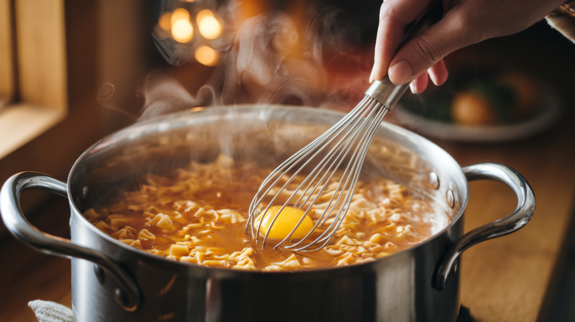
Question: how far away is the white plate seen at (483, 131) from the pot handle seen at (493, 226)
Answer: roughly 374 mm

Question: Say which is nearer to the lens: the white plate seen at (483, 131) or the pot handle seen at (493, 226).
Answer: It's the pot handle.

